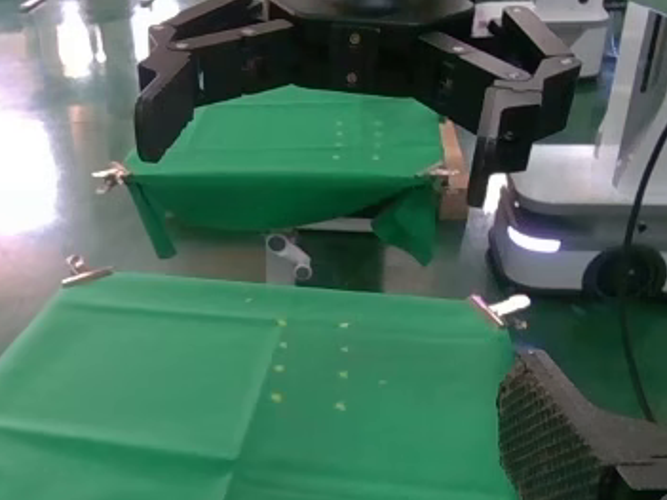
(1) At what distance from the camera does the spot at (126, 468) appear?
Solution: The camera is 80.4 centimeters from the spot at (126, 468).
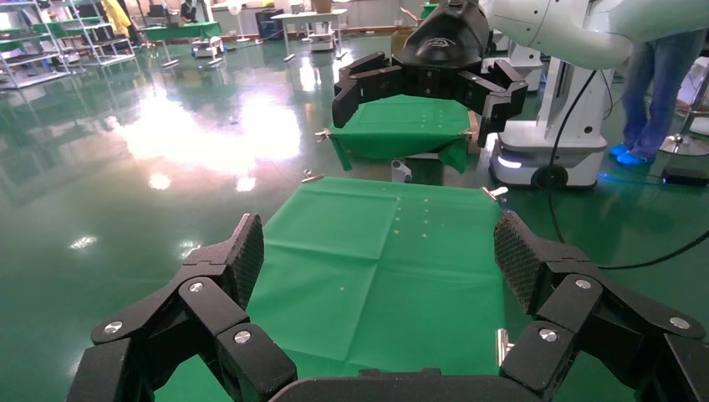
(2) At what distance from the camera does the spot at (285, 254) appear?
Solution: The camera is 87.4 centimeters from the spot at (285, 254).
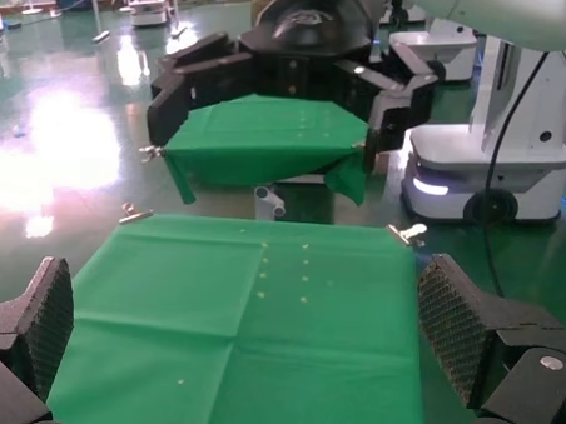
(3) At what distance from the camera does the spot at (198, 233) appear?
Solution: The camera is 110.2 centimeters from the spot at (198, 233).
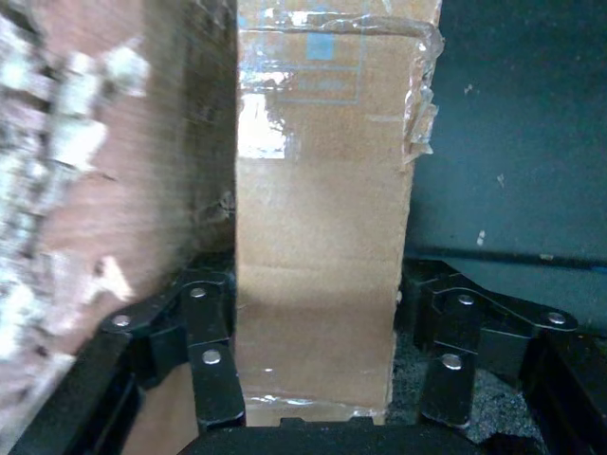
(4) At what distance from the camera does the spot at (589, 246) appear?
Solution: The camera is 29.5 centimeters from the spot at (589, 246).
